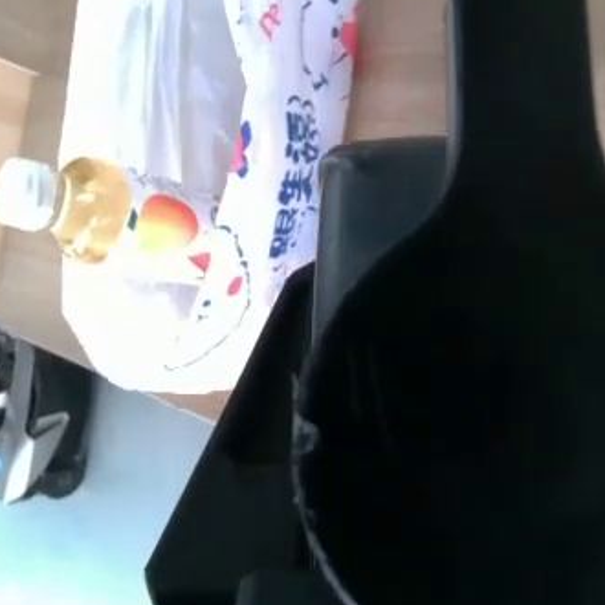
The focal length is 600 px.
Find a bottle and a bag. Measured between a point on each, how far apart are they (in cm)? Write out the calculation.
Bottle: at (118, 213), depth ≈ 36.7 cm
Bag: at (165, 114), depth ≈ 47.2 cm
Difference across the image ≈ 9.5 cm
Depth difference = 47.2 - 36.7 = 10.5 cm
Total distance = √(difference across the image² + depth difference²) = √(9.5² + 10.5²) = 14.2 cm
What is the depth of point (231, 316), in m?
0.37
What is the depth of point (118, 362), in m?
0.43
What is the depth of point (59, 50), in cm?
75.3
